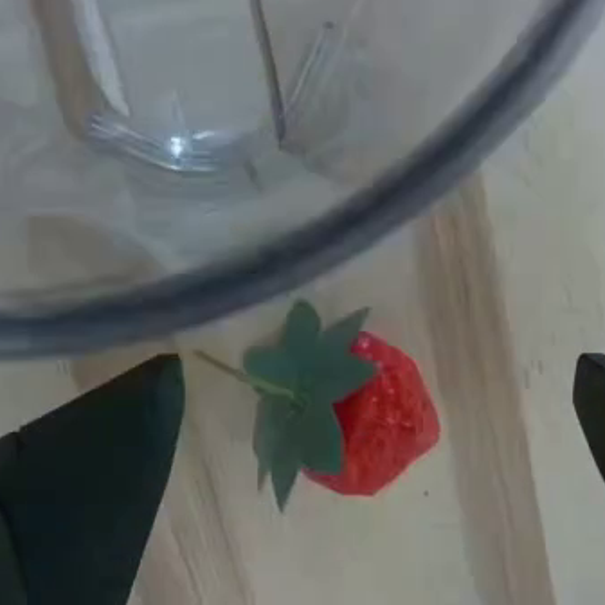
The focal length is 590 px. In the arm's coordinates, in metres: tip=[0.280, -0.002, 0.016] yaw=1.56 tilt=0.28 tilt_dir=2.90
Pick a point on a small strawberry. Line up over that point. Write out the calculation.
Small strawberry: at (344, 415)
Spot straight below the gripper: (383, 357)
Offset right in the image ≈ -0.008 m
Offset up in the image ≈ -0.011 m
Image right, in the arm's axes = (cos(yaw), sin(yaw)) = (cos(1.56), sin(1.56)) = (0.011, 1.000)
Image up, in the arm's axes = (-sin(yaw), cos(yaw)) = (-1.000, 0.011)
Move = offset right × image right + offset up × image up = -0.008 × (0.011, 1.000) + (-0.011) × (-1.000, 0.011) = (0.011, -0.008) m
Goal = tip + move = (0.280, -0.002) + (0.011, -0.008) = (0.291, -0.010) m
Length of the move = √(0.011² + (-0.008)²) = 0.014 m
Lined up already (within 0.02 m)? 0.014 < 0.02, so yes
